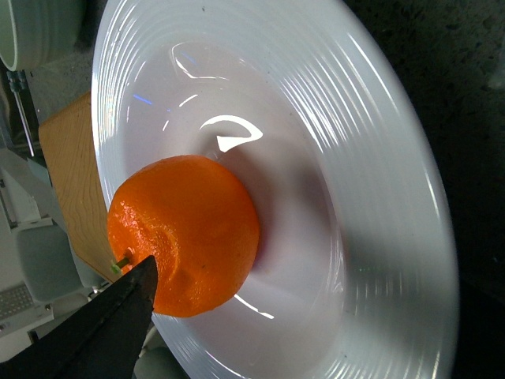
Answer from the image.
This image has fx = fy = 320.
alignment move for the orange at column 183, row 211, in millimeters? left 35 millimetres, then up 3 millimetres
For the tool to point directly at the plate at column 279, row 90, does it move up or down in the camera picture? up
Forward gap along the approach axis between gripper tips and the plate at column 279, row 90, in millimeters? 16 millimetres
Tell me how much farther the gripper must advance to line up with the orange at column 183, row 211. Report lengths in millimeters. 26 millimetres
